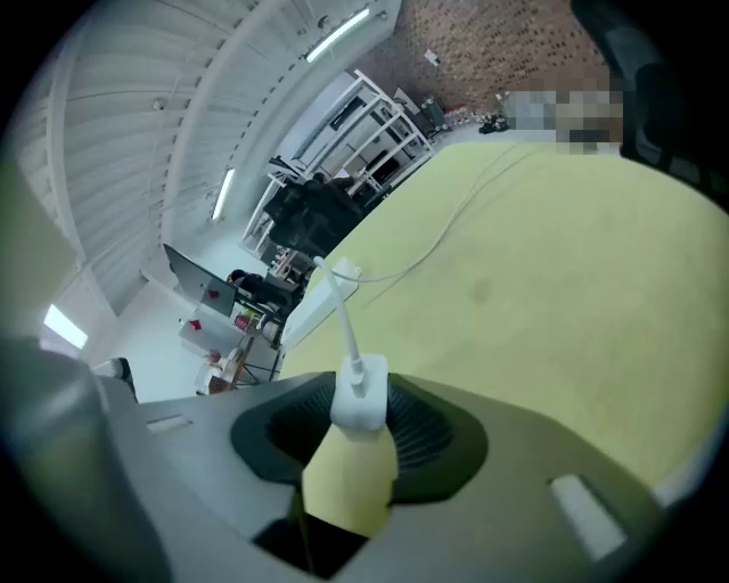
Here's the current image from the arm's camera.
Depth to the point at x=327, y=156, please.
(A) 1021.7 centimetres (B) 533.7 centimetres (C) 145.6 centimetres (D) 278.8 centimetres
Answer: D
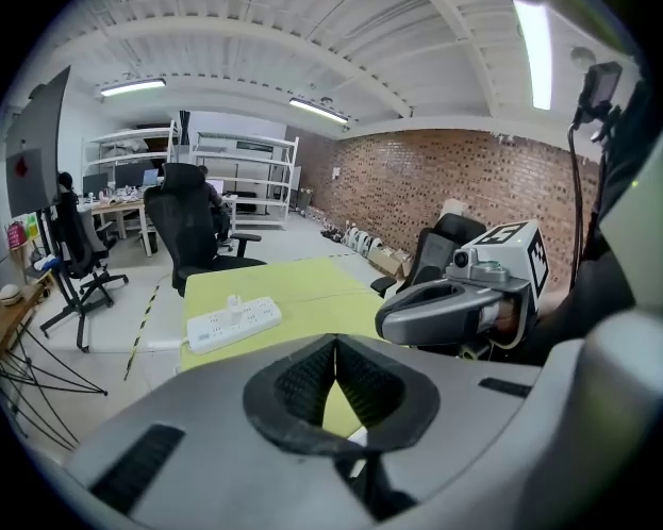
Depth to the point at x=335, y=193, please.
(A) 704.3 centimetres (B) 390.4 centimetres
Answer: B
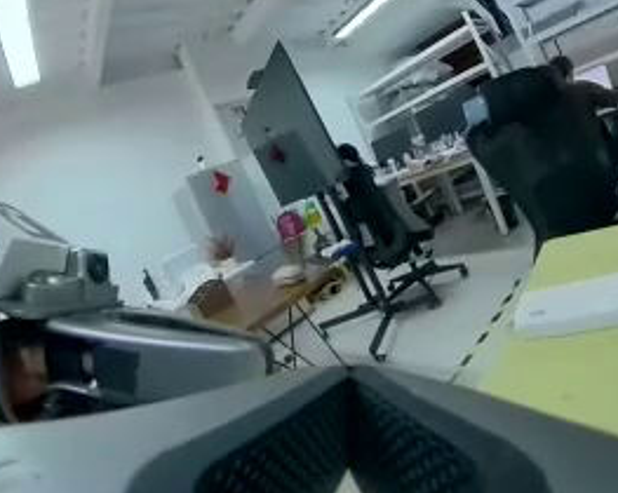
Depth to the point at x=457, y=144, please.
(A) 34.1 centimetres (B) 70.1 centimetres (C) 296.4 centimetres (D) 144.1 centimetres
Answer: C
